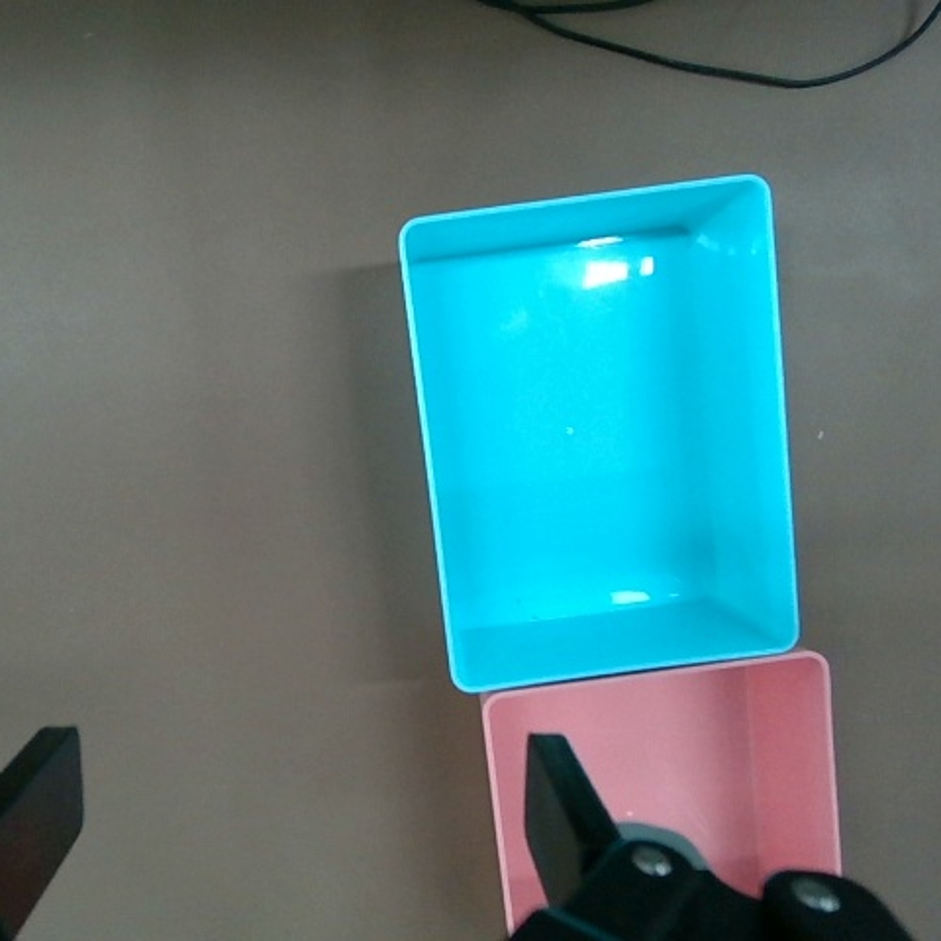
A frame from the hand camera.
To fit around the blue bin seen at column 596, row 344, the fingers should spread 24.9 cm.
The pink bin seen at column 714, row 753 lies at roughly 61.7 cm from the camera.
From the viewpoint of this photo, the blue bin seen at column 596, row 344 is 58.4 cm away.
